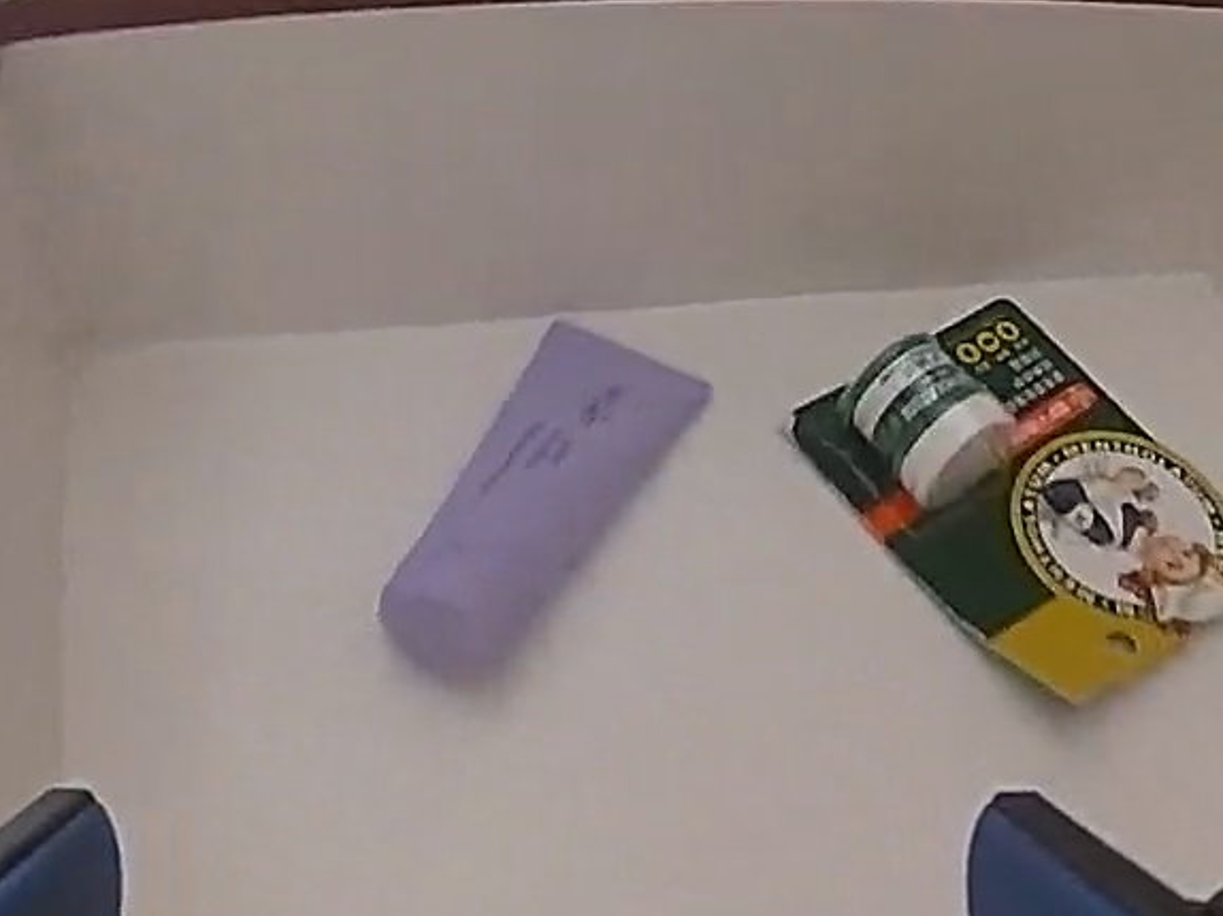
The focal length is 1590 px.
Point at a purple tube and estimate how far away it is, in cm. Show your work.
Location: (595, 412)
Endpoints: (473, 454), (592, 547)
Apparent span = √((592 - 473)² + (547 - 454)²) = 151 px
True span ≈ 3.6 cm
Depth = focal length · true span / apparent span = 1590 · 3.6 / 151 = 37.9 cm
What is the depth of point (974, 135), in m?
0.398
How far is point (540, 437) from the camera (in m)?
0.379
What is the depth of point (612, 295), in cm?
42.7
